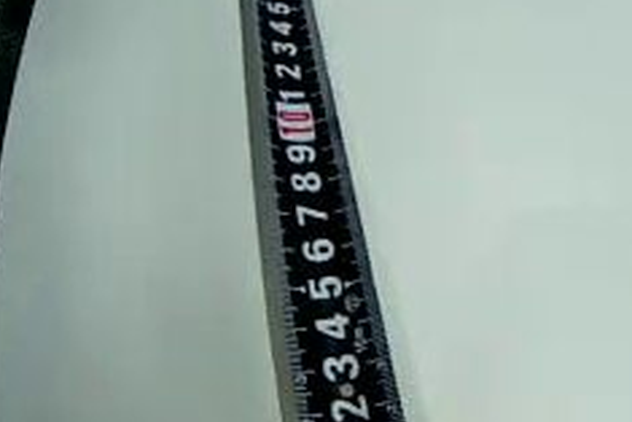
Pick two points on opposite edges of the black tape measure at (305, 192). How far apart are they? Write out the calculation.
Physical size: about 2.6 cm
Edge pixels: (258, 203), (350, 183)
Size in pixels = sqrt((350 - 258)^2 + (203 - 183)^2) = 94 px
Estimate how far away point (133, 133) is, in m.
0.178
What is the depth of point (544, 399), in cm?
13.3
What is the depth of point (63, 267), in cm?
15.7
